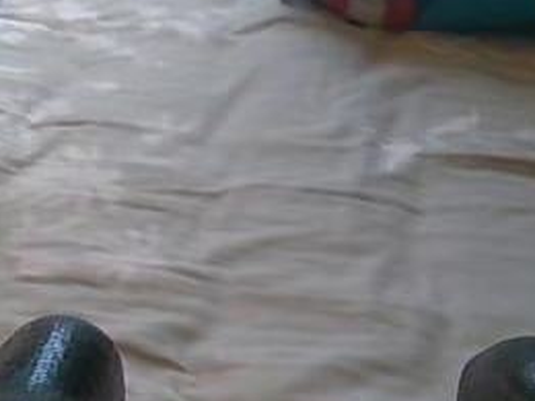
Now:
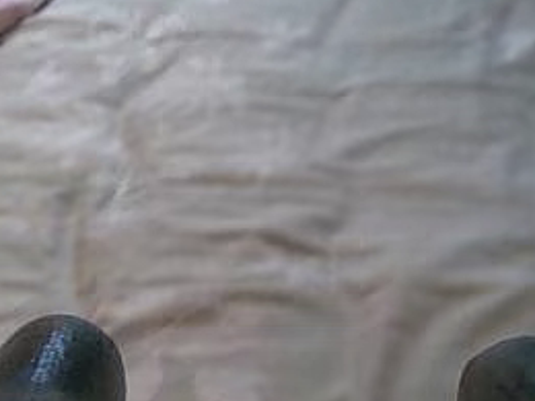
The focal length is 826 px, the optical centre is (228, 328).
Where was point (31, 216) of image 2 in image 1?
out of view
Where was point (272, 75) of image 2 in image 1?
[150, 170]
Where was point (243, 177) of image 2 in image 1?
[105, 279]
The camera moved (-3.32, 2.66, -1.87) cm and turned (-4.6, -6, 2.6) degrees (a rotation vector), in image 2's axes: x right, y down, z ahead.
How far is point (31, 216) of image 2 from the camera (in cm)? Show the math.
Same point in image 1: out of view, so can't triangulate
Depth ≈ 48.2 cm
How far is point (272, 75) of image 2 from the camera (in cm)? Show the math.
Same point in image 1: (150, 170)
Lens distortion: small
Without the rotation = (150, 170) rotated by (4.6, 6, -2.6) degrees = (227, 103)
Disparity in x = 227 − 272 = -45 px
Pixels from centre = 227 − 228 = -1 px
Depth = (focal length × move right − pixels from centre × move ahead) ÷ disparity = (826 × (-3.32) − (-1) × (-1.87)) ÷ (-45) = (-2742.32 − 1.87) ÷ (-45) = -2744.19 ÷ (-45) = 61.0 cm
